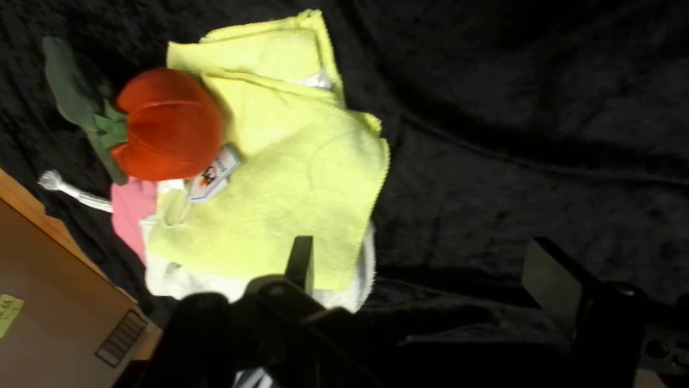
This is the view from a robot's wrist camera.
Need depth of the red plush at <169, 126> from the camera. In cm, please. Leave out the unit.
26.1
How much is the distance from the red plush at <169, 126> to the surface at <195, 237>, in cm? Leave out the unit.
8.7
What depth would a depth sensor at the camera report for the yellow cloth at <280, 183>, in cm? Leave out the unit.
28.4
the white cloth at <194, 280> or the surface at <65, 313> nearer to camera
white cloth at <194, 280>
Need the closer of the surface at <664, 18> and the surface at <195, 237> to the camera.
surface at <664, 18>
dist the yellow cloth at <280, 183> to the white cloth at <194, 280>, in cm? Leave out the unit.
13.3
